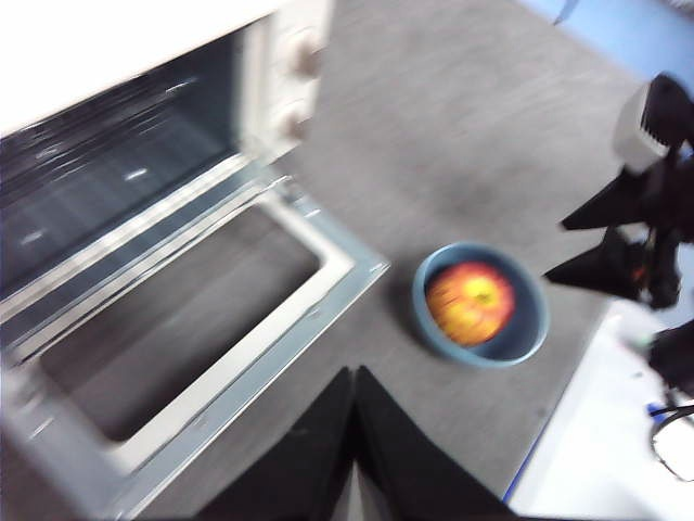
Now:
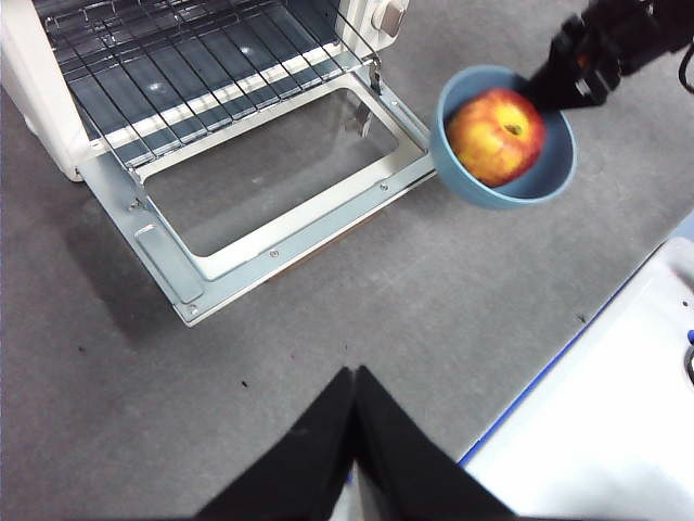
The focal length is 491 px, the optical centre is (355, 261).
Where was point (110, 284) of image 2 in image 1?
[9, 493]
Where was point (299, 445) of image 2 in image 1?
on the gripper
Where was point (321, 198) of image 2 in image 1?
[249, 340]
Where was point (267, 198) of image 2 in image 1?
[188, 341]
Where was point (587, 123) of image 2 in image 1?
[510, 193]
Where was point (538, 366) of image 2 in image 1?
[507, 479]
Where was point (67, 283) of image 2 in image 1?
out of view
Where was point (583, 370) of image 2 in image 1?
[552, 473]
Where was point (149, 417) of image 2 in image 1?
out of view
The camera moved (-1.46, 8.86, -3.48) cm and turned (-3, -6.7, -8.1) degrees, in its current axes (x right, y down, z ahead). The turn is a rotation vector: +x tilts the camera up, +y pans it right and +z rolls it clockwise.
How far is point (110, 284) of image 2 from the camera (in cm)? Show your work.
Match in image 1: (9, 493)
Lens distortion: small
Corrected for the turn = (9, 493) rotated by (3, 6.7, 8.1) degrees = (70, 405)
Parallax in y = 405 − 284 = 121 px
Pixels from centre = 405 − 261 = 144 px
Depth = (focal length × move down − pixels from centre × move ahead) ÷ parallax = (491 × 8.86 − 144 × (-3.48)) ÷ 121 = (4350.26 − (-501.12)) ÷ 121 = 4851.38 ÷ 121 = 40.1 cm
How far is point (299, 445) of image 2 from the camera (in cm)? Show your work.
Match in image 1: it moves with the camera, so can't triangulate
Estimated depth ≈ 8.2 cm
